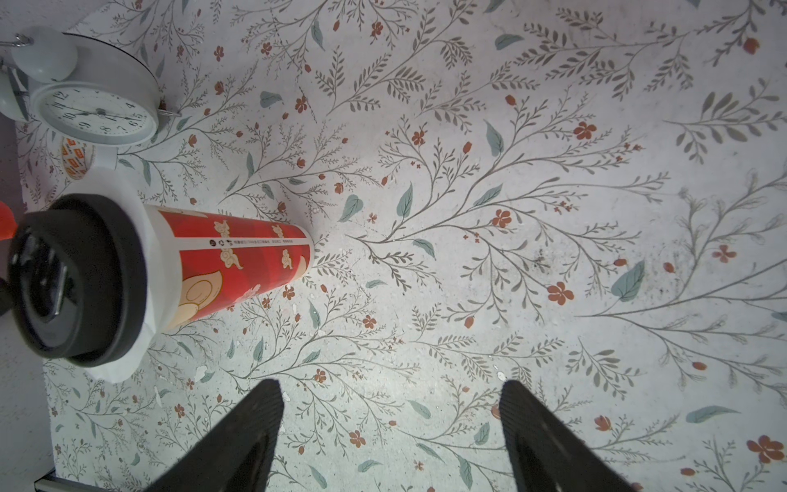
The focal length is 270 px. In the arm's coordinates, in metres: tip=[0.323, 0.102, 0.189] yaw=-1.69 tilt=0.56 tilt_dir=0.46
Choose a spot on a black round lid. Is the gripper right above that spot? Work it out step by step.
Black round lid: pixel (115, 273)
Where the gripper would land: (453, 297)
Offset right in the image ≈ -0.149 m
Offset up in the image ≈ 0.035 m
Image right, in the arm's axes = (cos(yaw), sin(yaw)) = (cos(-1.69), sin(-1.69)) = (-0.119, -0.993)
Image up, in the arm's axes = (-sin(yaw), cos(yaw)) = (0.993, -0.119)
Move = offset right * image right + offset up * image up = -0.149 * (-0.119, -0.993) + 0.035 * (0.993, -0.119) = (0.052, 0.144) m
New position = tip + move = (0.323, 0.102) + (0.052, 0.144) = (0.375, 0.246) m
Distance to move = sqrt(0.052^2 + 0.144^2) = 0.153 m
Lined up (within 0.02 m)? 0.153 >= 0.02, so no
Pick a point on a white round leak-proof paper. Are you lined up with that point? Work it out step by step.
White round leak-proof paper: pixel (123, 194)
Where the gripper would land: (453, 297)
Offset right in the image ≈ -0.158 m
Offset up in the image ≈ 0.075 m
Image right, in the arm's axes = (cos(yaw), sin(yaw)) = (cos(-1.69), sin(-1.69)) = (-0.119, -0.993)
Image up, in the arm's axes = (-sin(yaw), cos(yaw)) = (0.993, -0.119)
Move = offset right * image right + offset up * image up = -0.158 * (-0.119, -0.993) + 0.075 * (0.993, -0.119) = (0.093, 0.148) m
New position = tip + move = (0.323, 0.102) + (0.093, 0.148) = (0.416, 0.250) m
Distance to move = sqrt(0.093^2 + 0.148^2) = 0.175 m
Lined up (within 0.02 m)? 0.175 >= 0.02, so no
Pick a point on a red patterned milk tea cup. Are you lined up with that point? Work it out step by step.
Red patterned milk tea cup: pixel (238, 259)
Where the gripper would land: (453, 297)
Offset right in the image ≈ -0.146 m
Offset up in the image ≈ 0.038 m
Image right, in the arm's axes = (cos(yaw), sin(yaw)) = (cos(-1.69), sin(-1.69)) = (-0.119, -0.993)
Image up, in the arm's axes = (-sin(yaw), cos(yaw)) = (0.993, -0.119)
Move = offset right * image right + offset up * image up = -0.146 * (-0.119, -0.993) + 0.038 * (0.993, -0.119) = (0.055, 0.140) m
New position = tip + move = (0.323, 0.102) + (0.055, 0.140) = (0.378, 0.242) m
Distance to move = sqrt(0.055^2 + 0.140^2) = 0.150 m
Lined up (within 0.02 m)? 0.150 >= 0.02, so no
